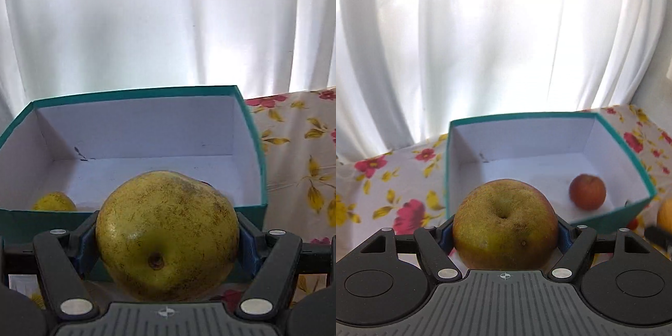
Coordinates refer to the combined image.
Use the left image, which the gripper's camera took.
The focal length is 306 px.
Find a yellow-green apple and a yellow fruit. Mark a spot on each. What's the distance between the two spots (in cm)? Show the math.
Yellow-green apple: at (167, 234), depth ~ 9.5 cm
Yellow fruit: at (55, 201), depth ~ 30.3 cm
Gap in the image plane ~ 12.2 cm
Depth gap = 30.3 - 9.5 = 20.8 cm
Straight-line distance = sqrt(gap in the image plane**2 + depth gap**2) = sqrt(12.2**2 + 20.8**2) = 24.1 cm
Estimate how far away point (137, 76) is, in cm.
51.8
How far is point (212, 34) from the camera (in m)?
0.482
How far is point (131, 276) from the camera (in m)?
0.096
